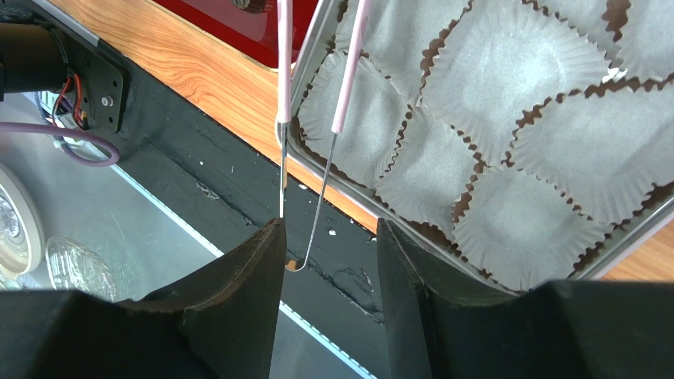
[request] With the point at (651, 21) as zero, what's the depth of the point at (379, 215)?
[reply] About 6.6 cm.
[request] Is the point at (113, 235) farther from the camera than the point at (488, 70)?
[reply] yep
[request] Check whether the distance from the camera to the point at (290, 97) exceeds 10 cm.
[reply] yep
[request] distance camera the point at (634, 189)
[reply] About 16.8 cm.
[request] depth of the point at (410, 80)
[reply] It's about 20.3 cm away.
